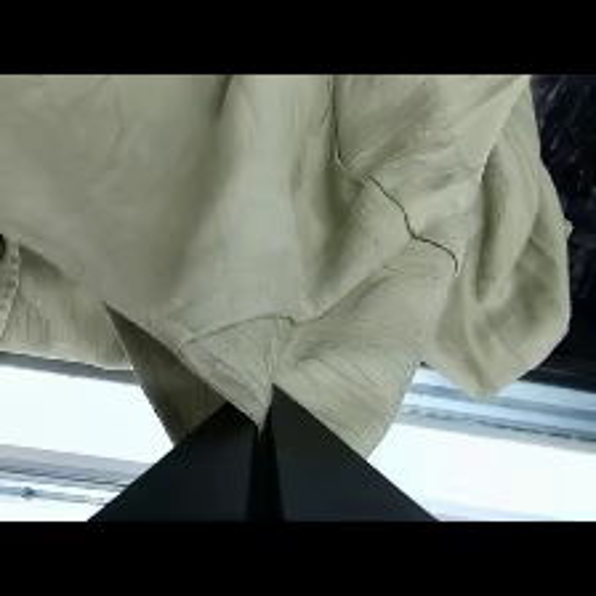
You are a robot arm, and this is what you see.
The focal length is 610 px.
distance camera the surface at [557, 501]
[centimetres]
46.9 cm.
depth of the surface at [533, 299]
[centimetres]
37.4 cm.
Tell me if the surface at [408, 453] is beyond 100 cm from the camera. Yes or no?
No.
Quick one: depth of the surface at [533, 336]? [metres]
0.382 m.
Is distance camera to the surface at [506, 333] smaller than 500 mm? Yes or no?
Yes.
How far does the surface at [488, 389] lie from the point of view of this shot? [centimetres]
40.3 cm.
